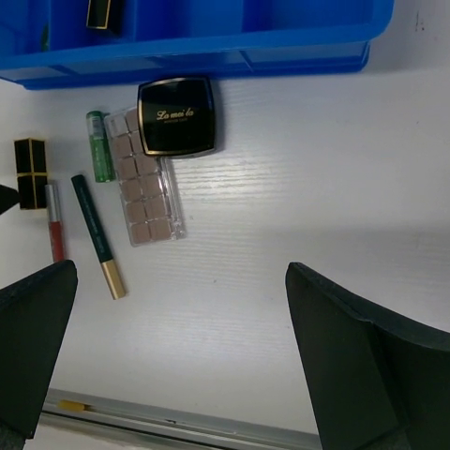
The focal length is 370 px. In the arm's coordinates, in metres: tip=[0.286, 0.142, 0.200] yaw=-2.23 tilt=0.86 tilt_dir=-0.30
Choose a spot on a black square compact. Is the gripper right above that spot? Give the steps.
Black square compact: at (176, 107)
Going straight down, the gripper lands at: (267, 228)
Gap right in the picture ≈ -0.073 m
Gap up in the picture ≈ 0.102 m
Picture right, in the arm's axes = (cos(yaw), sin(yaw)) = (cos(-2.23), sin(-2.23)) = (-0.612, -0.790)
Picture up, in the arm's axes = (-sin(yaw), cos(yaw)) = (0.790, -0.612)
Move = gap right × picture right + gap up × picture up = -0.073 × (-0.612, -0.790) + 0.102 × (0.790, -0.612) = (0.125, -0.005) m
Goal = tip + move = (0.286, 0.142) + (0.125, -0.005) = (0.411, 0.137) m
Length of the move = √(0.125² + (-0.005)²) = 0.125 m
Lined up (within 0.02 m)? 0.125 ≥ 0.02, so no
